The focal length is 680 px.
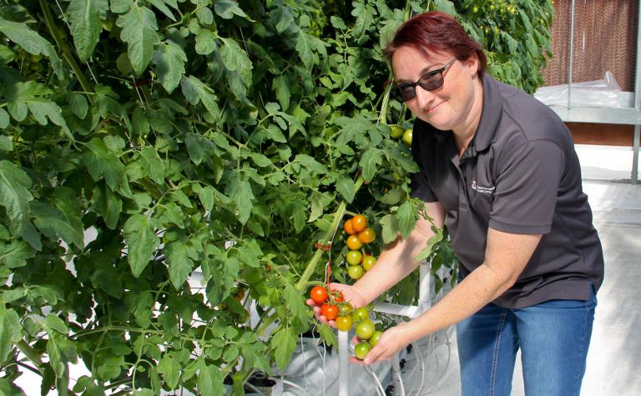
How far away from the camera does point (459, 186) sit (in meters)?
1.54

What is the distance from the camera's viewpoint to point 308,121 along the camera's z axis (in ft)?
5.65

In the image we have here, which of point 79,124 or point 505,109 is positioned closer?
point 79,124

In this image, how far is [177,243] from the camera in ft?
3.86

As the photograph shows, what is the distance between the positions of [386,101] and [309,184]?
31 centimetres

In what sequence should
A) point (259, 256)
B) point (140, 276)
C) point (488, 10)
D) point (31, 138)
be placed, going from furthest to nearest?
point (488, 10), point (259, 256), point (140, 276), point (31, 138)

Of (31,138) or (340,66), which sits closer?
(31,138)

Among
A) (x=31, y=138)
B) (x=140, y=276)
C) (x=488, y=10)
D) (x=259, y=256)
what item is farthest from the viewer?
(x=488, y=10)

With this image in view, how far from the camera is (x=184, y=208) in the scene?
1239 millimetres

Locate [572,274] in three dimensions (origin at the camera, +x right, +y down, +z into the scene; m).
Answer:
(0.56, 0.17, 1.49)

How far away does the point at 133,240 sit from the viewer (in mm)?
1091

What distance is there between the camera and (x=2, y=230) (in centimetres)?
96

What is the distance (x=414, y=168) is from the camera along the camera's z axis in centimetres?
159

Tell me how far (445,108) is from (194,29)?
0.52 m

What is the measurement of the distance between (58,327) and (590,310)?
112 cm

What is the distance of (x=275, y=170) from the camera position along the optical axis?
1.61 m

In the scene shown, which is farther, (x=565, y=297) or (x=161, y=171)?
(x=565, y=297)

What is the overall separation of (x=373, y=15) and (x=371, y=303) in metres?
0.78

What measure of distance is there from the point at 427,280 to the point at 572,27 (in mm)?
5129

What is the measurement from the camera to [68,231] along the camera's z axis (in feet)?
3.20

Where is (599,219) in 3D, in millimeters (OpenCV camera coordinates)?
(2202, 171, 5332)

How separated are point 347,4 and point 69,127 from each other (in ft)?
3.42

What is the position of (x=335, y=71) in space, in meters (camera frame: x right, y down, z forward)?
(0.04, -0.34, 1.81)
